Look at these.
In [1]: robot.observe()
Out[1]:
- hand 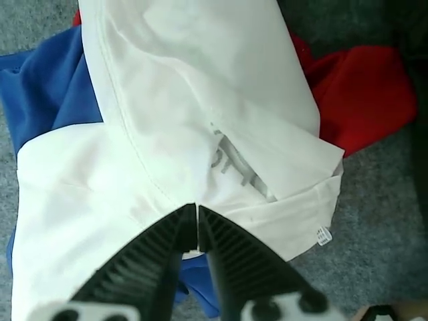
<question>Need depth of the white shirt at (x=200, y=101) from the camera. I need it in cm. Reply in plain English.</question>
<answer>Maybe 18 cm.</answer>
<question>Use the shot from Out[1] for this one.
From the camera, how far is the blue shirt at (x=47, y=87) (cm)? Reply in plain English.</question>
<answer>About 20 cm from the camera.</answer>
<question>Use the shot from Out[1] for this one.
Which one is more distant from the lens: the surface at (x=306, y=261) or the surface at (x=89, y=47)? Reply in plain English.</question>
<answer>The surface at (x=306, y=261) is deeper.</answer>
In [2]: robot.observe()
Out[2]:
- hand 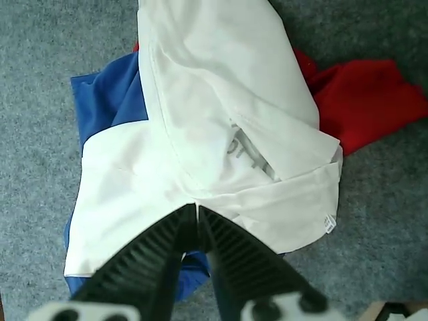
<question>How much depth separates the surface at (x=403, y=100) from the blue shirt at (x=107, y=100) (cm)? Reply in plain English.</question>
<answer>Roughly 5 cm.</answer>
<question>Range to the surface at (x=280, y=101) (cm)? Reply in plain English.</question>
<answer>Depth: 21 cm.</answer>
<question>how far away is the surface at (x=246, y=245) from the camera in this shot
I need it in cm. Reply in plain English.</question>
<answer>The camera is 10 cm from the surface at (x=246, y=245).</answer>
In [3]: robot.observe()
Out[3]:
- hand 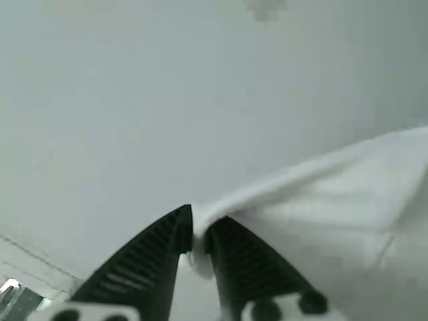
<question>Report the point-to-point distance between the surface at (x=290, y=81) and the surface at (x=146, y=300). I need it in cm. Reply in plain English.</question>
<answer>It comes to 45 cm.</answer>
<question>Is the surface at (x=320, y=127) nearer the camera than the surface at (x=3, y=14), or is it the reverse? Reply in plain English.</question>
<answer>Looks like the surface at (x=3, y=14).</answer>
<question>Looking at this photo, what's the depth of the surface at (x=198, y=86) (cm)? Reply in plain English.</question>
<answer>It's about 46 cm away.</answer>
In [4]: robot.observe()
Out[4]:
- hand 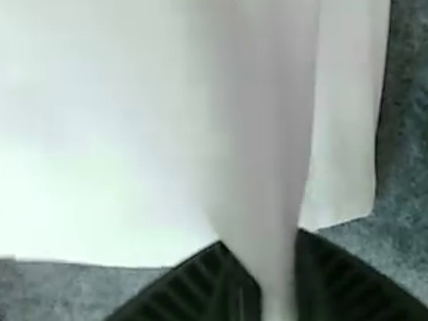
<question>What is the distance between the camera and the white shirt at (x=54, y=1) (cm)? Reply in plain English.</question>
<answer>Somewhere near 16 cm.</answer>
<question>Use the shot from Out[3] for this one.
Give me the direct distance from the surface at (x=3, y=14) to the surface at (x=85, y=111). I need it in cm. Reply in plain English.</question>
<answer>They're about 16 cm apart.</answer>
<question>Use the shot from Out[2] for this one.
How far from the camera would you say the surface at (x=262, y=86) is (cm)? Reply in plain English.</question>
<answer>It's roughly 22 cm from the lens.</answer>
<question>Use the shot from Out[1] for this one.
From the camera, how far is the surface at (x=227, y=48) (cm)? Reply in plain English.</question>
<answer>Close to 17 cm.</answer>
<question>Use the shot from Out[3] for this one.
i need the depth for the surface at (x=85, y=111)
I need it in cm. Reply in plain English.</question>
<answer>Somewhere near 44 cm.</answer>
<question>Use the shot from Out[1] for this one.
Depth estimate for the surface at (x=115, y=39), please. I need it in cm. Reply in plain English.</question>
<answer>I'd say 18 cm.</answer>
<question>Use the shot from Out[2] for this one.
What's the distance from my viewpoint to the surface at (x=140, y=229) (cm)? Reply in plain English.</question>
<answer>I'd estimate 25 cm.</answer>
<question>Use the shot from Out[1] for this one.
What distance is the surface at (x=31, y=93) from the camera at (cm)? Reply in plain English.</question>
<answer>Approximately 20 cm.</answer>
